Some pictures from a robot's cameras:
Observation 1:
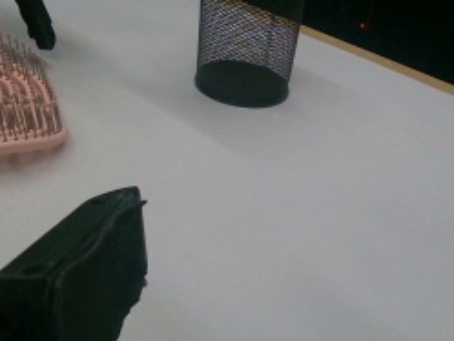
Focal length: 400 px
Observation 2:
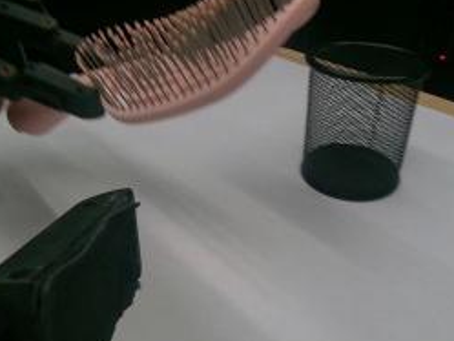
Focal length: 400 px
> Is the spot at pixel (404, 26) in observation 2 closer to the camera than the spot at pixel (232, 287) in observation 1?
no
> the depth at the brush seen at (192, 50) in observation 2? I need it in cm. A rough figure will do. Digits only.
19
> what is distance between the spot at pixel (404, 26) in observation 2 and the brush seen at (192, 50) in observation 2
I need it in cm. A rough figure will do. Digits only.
153
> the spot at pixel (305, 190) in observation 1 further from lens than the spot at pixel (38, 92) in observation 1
no
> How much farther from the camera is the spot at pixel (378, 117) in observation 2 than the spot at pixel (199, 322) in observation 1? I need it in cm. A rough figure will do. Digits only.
9
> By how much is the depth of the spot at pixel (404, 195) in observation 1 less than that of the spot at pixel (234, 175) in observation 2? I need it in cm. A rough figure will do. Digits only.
8
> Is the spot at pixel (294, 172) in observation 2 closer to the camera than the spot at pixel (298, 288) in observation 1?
no
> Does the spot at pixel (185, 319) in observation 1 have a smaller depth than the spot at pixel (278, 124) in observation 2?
yes
